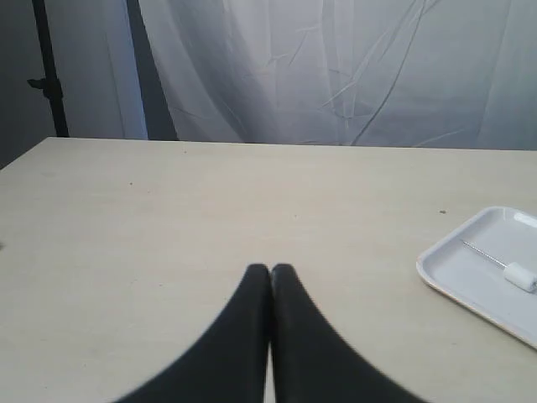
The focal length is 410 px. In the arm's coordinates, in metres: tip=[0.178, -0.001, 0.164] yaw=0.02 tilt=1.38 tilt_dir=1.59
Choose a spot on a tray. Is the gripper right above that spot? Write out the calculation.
Tray: pixel (502, 231)
Spot straight below the gripper: below the image
Offset right in the image ≈ 0.265 m
Offset up in the image ≈ 0.285 m
Image right, in the arm's axes = (cos(yaw), sin(yaw)) = (cos(0.02), sin(0.02)) = (1.000, 0.020)
Image up, in the arm's axes = (-sin(yaw), cos(yaw)) = (-0.020, 1.000)
Move = offset right × image right + offset up × image up = 0.265 × (1.000, 0.020) + 0.285 × (-0.020, 1.000) = (0.259, 0.290) m
New position = tip + move = (0.178, -0.001) + (0.259, 0.290) = (0.437, 0.289) m
Distance to move = √(0.259² + 0.290²) = 0.389 m
Lined up (within 0.02 m)? 0.389 ≥ 0.02, so no
